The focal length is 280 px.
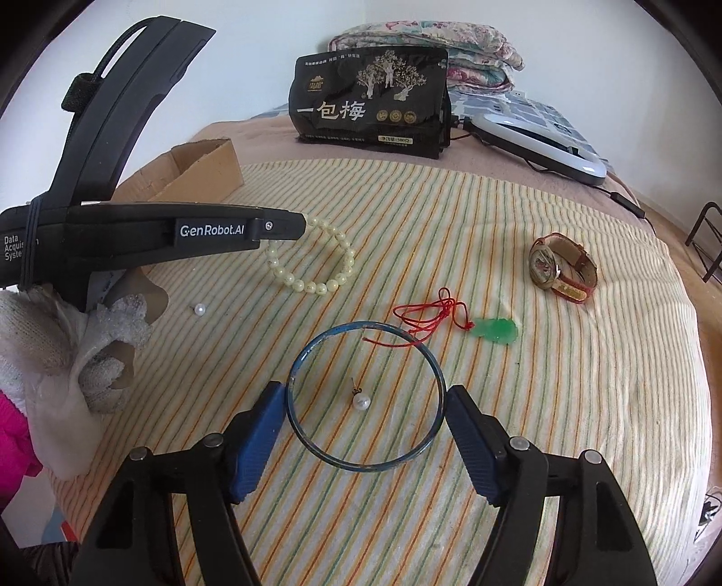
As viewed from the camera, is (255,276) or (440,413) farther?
(255,276)

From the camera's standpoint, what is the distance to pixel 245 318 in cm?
17.2

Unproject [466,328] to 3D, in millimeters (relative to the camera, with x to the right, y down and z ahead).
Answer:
(61, 9, 154)

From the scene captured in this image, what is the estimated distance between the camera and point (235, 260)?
0.677ft

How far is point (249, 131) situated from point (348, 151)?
0.31 metres

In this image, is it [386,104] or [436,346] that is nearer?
[436,346]

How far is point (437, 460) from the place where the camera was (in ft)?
0.38

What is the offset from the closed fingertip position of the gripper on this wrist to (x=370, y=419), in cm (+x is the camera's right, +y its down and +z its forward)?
(0.3, 1.7, 0.3)

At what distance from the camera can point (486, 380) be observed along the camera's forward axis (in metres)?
0.14

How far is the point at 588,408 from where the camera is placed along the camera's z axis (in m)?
0.12

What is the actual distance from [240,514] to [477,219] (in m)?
0.27

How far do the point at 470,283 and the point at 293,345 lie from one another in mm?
120

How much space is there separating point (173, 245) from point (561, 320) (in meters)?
0.21

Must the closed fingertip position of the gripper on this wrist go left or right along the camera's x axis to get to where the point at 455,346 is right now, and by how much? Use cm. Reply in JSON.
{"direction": "right", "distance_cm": 5.2}

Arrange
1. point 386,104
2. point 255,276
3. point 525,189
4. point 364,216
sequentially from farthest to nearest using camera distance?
point 386,104 > point 525,189 > point 364,216 > point 255,276

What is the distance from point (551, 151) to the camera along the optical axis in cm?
26.2

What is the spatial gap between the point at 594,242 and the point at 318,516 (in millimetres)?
309

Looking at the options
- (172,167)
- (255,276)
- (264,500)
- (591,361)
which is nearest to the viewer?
(264,500)

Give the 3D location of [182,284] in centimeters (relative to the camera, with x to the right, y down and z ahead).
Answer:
(-15.1, -2.4, 19.7)

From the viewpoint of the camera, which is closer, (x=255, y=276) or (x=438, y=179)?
(x=255, y=276)

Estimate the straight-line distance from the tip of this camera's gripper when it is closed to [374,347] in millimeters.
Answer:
31

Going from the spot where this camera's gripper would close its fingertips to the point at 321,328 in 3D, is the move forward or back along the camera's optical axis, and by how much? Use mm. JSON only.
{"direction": "forward", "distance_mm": 34}

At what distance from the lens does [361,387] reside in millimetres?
142

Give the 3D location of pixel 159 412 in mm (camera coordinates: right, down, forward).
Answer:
(-129, 64, 134)

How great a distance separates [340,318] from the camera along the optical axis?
167 mm

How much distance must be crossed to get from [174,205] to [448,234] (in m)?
0.19

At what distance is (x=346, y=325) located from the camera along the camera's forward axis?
0.444ft
